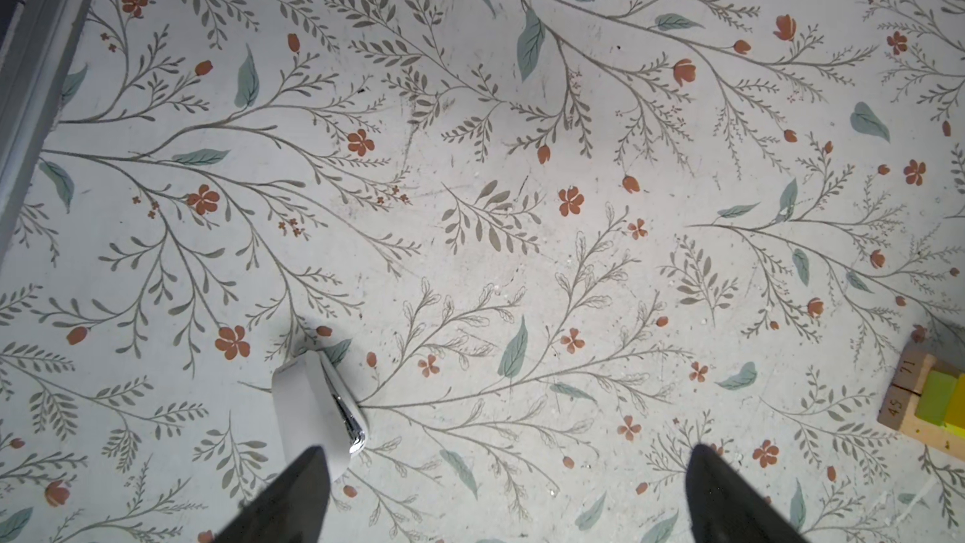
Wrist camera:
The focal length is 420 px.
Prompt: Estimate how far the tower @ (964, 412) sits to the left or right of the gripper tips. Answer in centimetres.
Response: Compared with the fingertips, the tower @ (964, 412) sits off to the side by 26.6 centimeters to the right.

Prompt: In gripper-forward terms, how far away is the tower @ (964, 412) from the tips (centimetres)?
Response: Along where the gripper points, the separation between its tips and the tower @ (964, 412) is 10.6 centimeters.

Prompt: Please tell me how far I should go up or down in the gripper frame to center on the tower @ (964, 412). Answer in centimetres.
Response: The TCP, moving up or down in the gripper frame to center on the tower @ (964, 412), needs to go 10.6 centimeters down.

